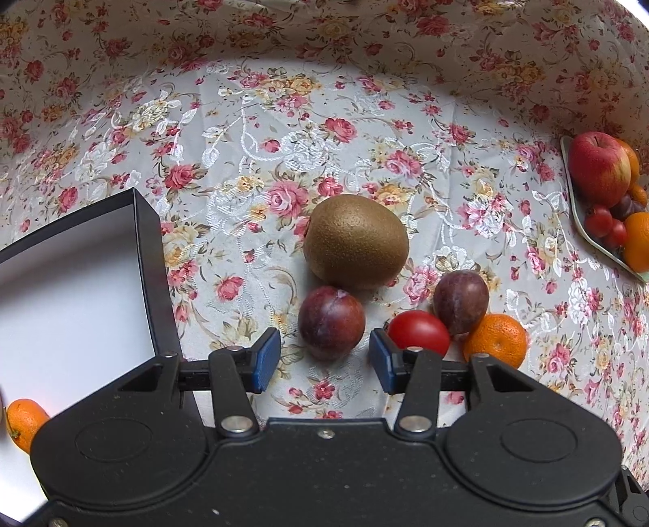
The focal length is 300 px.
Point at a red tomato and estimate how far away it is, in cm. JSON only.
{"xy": [419, 333], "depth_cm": 14.1}
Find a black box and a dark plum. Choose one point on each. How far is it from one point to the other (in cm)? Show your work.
Black box: at (150, 264), depth ≈ 13.4 cm
Dark plum: at (332, 322), depth ≈ 14.0 cm
Offset across the image ≈ 9.5 cm
Depth offset = 14.0 − 13.4 = 0.6 cm
Distance = √(offset across the image² + depth offset²) = √(9.5² + 0.6²) = 9.5 cm
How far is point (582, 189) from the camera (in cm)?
20.9
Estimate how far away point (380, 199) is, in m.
0.194
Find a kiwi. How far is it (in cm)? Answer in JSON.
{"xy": [356, 241], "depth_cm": 14.2}
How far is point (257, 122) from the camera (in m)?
0.205
